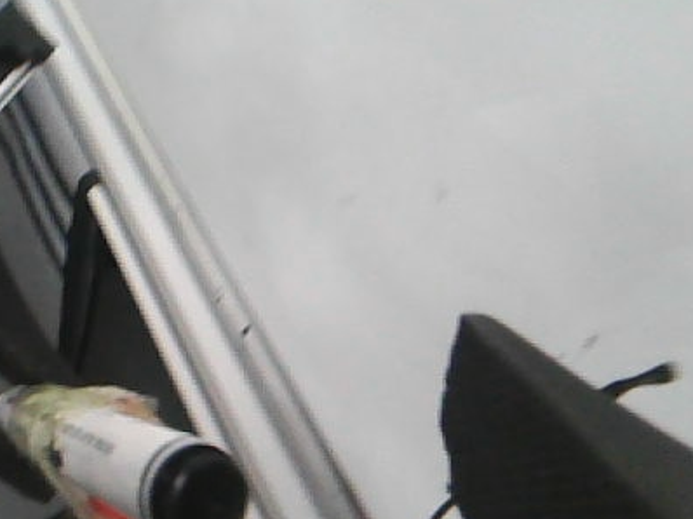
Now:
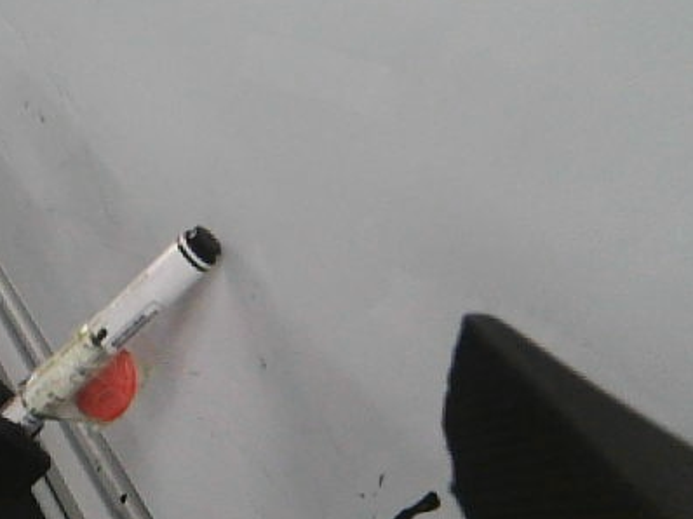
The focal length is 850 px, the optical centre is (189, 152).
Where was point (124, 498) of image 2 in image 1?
[246, 331]
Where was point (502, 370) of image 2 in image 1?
on the gripper
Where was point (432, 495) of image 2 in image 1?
[671, 368]
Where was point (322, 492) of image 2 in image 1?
hidden
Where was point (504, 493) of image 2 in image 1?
on the gripper
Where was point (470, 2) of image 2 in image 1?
out of view
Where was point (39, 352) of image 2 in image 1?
[159, 164]
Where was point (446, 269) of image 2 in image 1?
out of view
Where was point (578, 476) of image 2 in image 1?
on the gripper
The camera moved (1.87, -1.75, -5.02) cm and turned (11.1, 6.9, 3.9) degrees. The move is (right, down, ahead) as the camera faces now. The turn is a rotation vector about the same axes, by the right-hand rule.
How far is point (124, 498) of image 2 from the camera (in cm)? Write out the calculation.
Same point in image 1: (246, 331)
Lens distortion: small
Without the rotation = (246, 331) rotated by (-11.1, -6.9, -3.9) degrees = (162, 511)
Parallax in x = 162 - 124 = 38 px
Pixels from centre = 162 - 189 = -27 px
Depth = (focal length * move right - pixels from centre * move ahead) / parallax = (850 * 1.87 - (-27) * (-5.02)) / 38 = (1589.5 - 135.54) / 38 = 1453.96 / 38 = 38.3 cm
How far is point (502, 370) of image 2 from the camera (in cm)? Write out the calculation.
Same point in image 1: it moves with the camera, so can't triangulate
Depth ~ 9.5 cm
